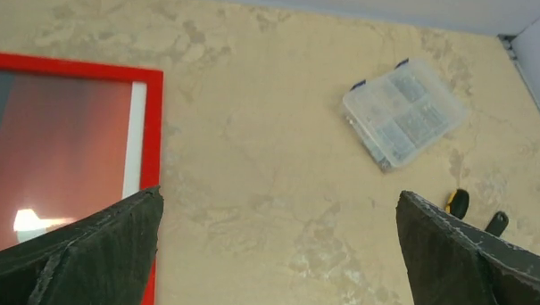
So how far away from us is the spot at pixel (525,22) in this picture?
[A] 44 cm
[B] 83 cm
B
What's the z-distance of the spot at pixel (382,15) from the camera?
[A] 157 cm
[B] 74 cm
B
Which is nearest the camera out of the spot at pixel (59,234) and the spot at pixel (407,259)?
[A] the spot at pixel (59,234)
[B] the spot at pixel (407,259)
A
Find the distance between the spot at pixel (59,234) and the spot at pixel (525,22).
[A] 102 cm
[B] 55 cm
A
